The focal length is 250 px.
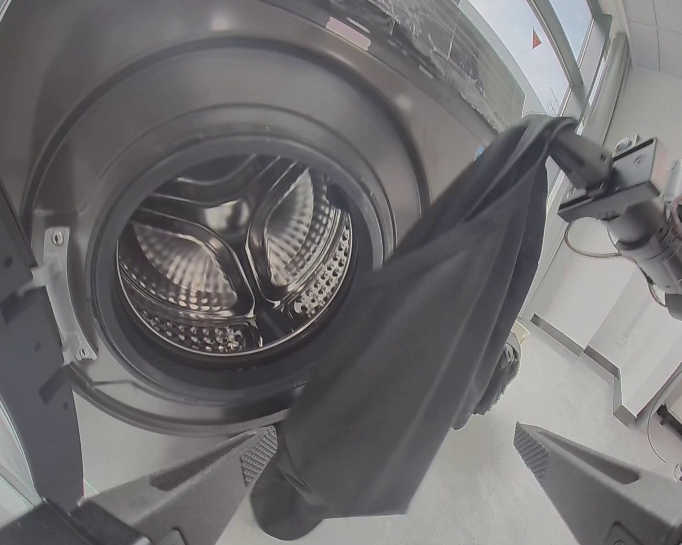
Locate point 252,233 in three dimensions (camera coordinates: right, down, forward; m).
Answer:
(-0.185, -0.083, 0.525)

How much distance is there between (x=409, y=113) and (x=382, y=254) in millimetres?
167

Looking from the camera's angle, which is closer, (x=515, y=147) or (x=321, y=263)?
(x=515, y=147)

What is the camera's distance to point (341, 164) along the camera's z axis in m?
0.234

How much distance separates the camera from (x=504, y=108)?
0.886 feet

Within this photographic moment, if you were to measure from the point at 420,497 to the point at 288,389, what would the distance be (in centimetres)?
48.6

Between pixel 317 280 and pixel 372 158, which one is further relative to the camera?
pixel 317 280

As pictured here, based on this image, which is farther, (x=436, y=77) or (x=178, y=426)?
(x=178, y=426)

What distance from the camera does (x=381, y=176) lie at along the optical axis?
264 millimetres

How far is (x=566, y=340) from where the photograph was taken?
5.384ft

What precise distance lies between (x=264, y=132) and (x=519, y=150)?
190mm

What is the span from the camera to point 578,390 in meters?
1.047

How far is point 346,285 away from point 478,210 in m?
0.246

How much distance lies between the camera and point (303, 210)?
57.9 centimetres

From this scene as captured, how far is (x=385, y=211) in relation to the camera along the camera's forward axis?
291 millimetres

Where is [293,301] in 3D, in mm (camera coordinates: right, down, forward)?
(-122, 73, 648)

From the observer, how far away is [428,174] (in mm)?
283
